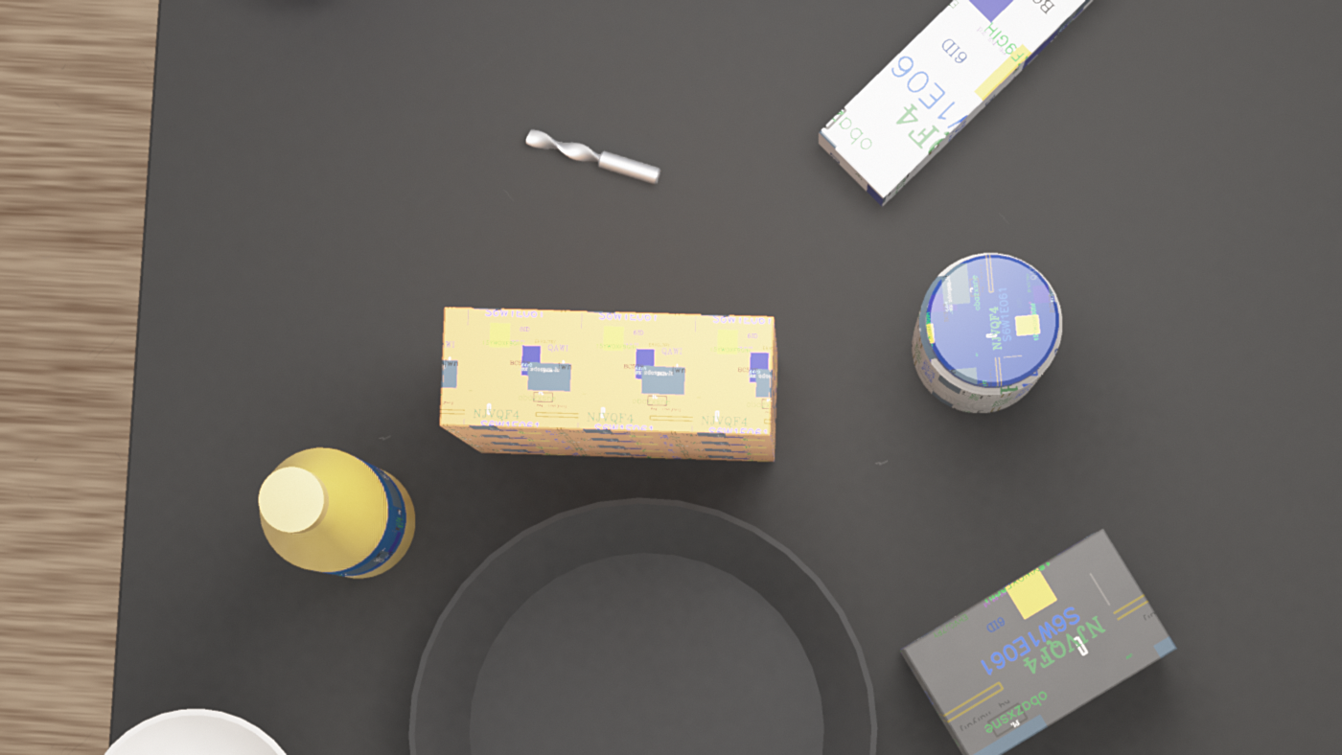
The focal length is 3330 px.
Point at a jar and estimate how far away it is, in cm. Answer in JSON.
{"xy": [985, 332], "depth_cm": 161.3}
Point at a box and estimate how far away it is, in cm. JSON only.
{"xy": [1038, 648], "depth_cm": 166.1}
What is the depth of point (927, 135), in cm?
172.9
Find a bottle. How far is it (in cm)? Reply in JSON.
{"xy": [336, 514], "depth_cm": 157.5}
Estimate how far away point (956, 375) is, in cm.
161.4
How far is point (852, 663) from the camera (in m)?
1.705
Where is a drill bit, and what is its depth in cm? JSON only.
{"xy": [603, 159], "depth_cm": 176.4}
